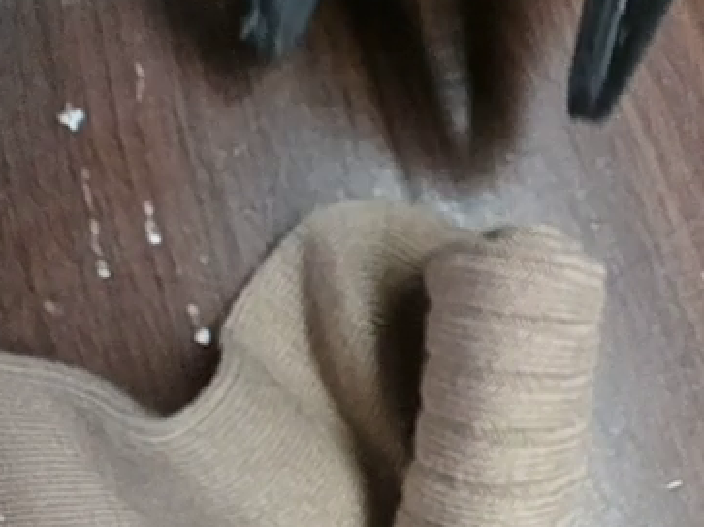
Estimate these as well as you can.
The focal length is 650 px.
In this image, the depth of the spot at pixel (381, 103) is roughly 0.11 m.
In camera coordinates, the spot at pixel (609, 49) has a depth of 0.08 m.
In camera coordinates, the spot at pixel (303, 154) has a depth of 0.10 m.
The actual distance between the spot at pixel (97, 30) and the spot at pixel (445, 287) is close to 0.07 m.
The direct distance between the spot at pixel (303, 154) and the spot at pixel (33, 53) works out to 0.05 m.
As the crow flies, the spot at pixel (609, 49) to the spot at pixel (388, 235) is 0.04 m.
